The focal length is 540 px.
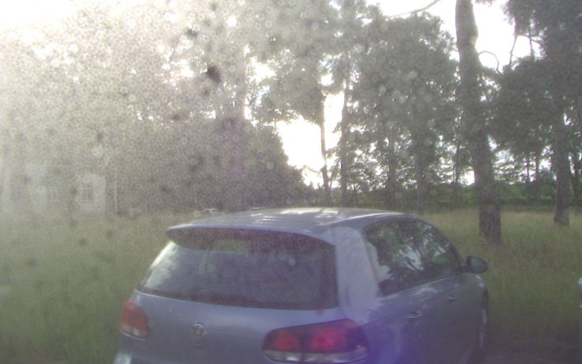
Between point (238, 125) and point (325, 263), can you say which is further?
point (238, 125)

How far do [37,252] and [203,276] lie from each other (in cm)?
426

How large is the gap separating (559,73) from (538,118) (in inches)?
26.5

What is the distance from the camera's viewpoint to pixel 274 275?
306 centimetres

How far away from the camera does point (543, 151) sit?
9.72m

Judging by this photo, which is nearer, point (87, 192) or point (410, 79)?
point (410, 79)

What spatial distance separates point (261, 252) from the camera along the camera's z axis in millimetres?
2929

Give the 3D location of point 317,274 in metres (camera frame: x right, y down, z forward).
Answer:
(0.15, 0.50, 3.02)

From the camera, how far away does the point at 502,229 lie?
40.6 feet

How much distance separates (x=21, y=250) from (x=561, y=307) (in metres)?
6.13

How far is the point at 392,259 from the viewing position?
327 cm

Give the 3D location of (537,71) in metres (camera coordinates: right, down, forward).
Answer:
(3.33, -1.43, 7.49)

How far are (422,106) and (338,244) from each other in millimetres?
47606

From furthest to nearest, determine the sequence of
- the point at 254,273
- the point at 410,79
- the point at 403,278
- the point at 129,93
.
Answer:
the point at 129,93 > the point at 410,79 > the point at 403,278 > the point at 254,273

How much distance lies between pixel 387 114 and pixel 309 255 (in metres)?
49.5

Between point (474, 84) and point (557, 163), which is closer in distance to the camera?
point (474, 84)

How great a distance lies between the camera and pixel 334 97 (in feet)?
26.1

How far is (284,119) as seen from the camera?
20867 mm

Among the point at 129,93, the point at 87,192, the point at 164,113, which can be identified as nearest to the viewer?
the point at 129,93

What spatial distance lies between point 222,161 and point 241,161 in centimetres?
187

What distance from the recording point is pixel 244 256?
2928 millimetres

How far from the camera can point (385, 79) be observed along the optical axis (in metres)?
6.68

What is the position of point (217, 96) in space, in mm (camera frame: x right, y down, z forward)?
(-2948, -3324, 21938)
